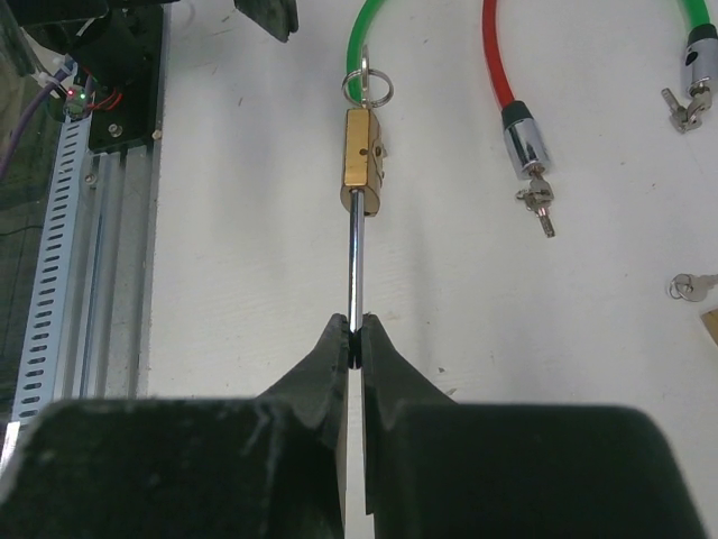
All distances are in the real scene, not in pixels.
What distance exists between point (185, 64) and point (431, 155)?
29.2 cm

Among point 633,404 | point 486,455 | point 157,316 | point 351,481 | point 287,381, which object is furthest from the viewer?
point 157,316

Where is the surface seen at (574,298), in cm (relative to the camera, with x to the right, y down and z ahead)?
(15.1, 1.8, 30.6)

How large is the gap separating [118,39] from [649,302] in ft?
1.694

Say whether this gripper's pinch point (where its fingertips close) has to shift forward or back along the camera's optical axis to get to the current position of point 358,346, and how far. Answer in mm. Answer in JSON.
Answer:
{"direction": "back", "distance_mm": 30}

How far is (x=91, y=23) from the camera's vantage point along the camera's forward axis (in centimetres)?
40.8

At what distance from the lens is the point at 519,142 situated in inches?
13.09

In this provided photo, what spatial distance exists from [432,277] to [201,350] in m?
0.191

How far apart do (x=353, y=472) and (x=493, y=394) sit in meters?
0.211

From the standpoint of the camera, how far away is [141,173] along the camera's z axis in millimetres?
428

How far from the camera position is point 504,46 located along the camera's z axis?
39.0cm

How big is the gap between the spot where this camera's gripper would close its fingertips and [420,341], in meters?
0.176

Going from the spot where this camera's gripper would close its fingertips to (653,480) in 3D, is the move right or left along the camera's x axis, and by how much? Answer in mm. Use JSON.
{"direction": "right", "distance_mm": 22}

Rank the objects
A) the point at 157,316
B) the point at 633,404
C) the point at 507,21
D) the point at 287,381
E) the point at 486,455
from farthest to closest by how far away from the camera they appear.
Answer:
the point at 507,21 → the point at 157,316 → the point at 633,404 → the point at 287,381 → the point at 486,455

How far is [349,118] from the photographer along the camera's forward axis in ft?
0.444

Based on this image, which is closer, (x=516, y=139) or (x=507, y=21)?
(x=516, y=139)

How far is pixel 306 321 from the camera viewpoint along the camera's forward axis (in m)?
0.339

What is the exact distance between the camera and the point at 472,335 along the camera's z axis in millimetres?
311

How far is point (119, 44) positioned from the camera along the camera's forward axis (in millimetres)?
425

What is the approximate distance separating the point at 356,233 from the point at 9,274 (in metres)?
0.479

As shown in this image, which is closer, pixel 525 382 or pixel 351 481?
pixel 351 481

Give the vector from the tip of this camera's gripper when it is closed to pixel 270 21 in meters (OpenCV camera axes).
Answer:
(-0.036, -0.123, 0.034)

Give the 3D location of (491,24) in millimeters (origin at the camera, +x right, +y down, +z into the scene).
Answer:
(119, -225, 391)

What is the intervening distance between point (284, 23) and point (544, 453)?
186 mm

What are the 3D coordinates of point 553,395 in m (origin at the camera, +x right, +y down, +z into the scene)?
(0.128, 0.082, 0.288)

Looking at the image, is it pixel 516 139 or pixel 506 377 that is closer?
pixel 506 377

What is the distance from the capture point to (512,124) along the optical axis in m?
0.338
